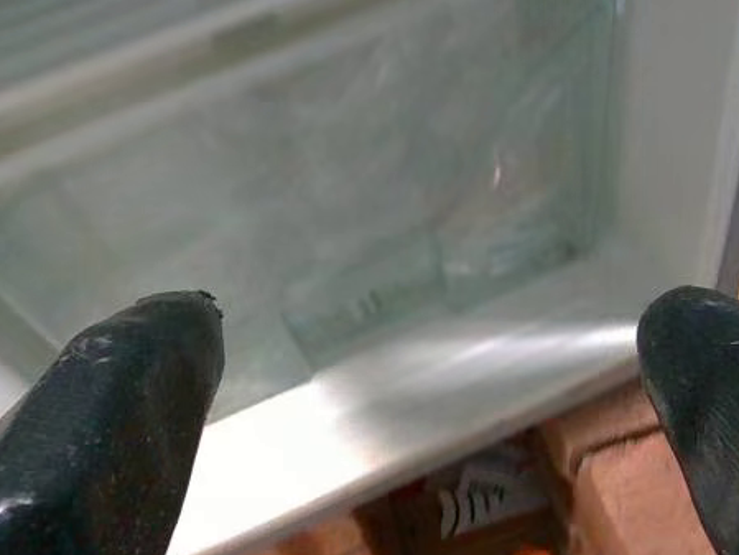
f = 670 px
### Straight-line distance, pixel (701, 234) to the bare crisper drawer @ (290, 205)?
240 mm.

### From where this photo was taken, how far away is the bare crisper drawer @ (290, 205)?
381 mm.

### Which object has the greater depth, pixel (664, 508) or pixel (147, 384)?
Pixel (664, 508).

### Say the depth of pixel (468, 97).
370 mm.

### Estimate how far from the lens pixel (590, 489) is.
439 mm.

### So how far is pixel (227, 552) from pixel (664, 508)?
272 mm.

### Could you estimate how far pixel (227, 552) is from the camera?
417 mm.

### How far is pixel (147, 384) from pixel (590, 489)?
425 mm.

